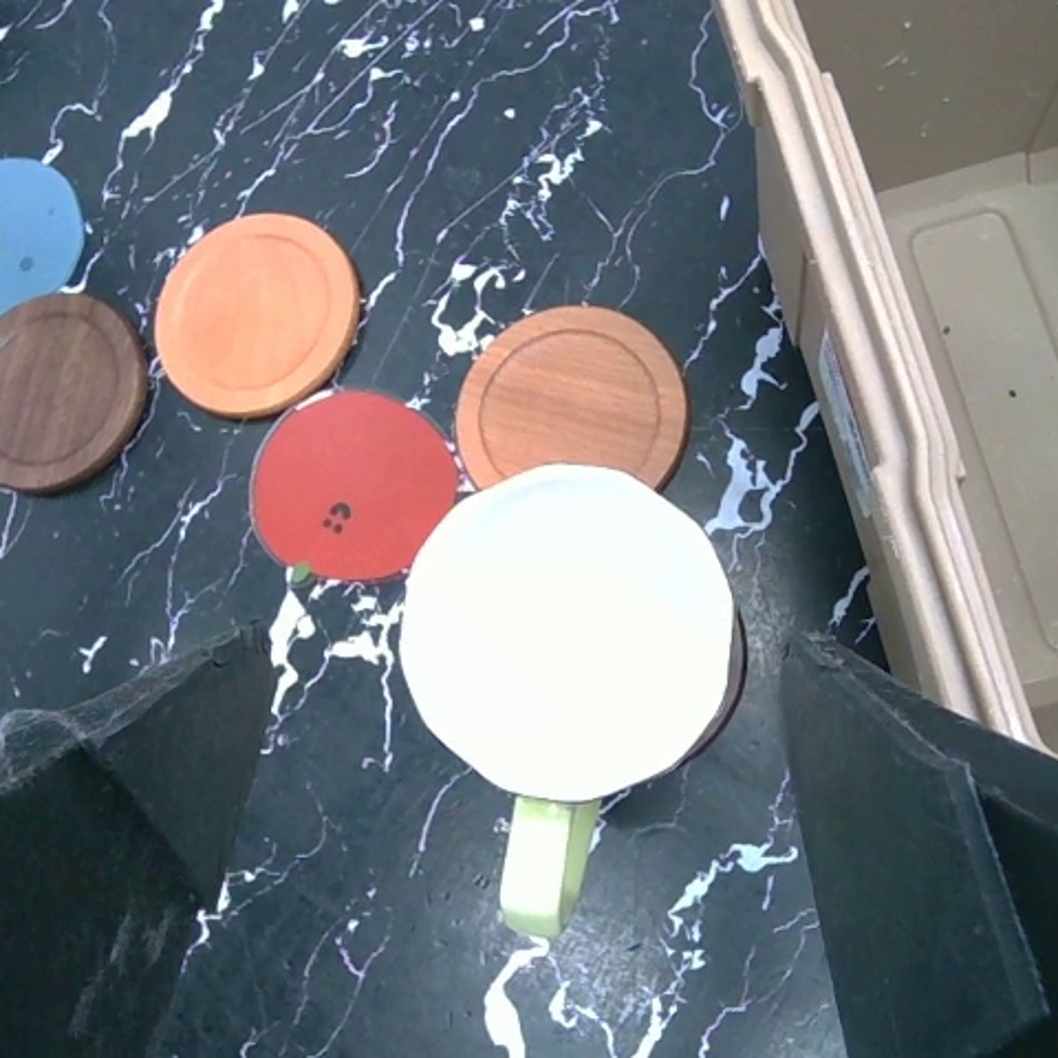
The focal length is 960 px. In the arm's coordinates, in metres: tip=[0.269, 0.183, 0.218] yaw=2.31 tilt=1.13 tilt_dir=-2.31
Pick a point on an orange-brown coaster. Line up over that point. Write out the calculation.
Orange-brown coaster: pixel (258, 303)
Going straight down, the gripper lands at: (598, 697)
Offset right in the picture ~ -0.156 m
Offset up in the picture ~ 0.175 m
Picture right, in the arm's axes = (cos(yaw), sin(yaw)) = (cos(2.31), sin(2.31)) = (-0.674, 0.739)
Picture up, in the arm's axes = (-sin(yaw), cos(yaw)) = (-0.739, -0.674)
Move = offset right * picture right + offset up * picture up = -0.156 * (-0.674, 0.739) + 0.175 * (-0.739, -0.674) = (-0.024, -0.233) m
New position = tip + move = (0.269, 0.183) + (-0.024, -0.233) = (0.245, -0.050) m
Length of the move = sqrt((-0.024)**2 + (-0.233)**2) = 0.234 m
Already lined up (within 0.02 m)? 0.234 >= 0.02, so no
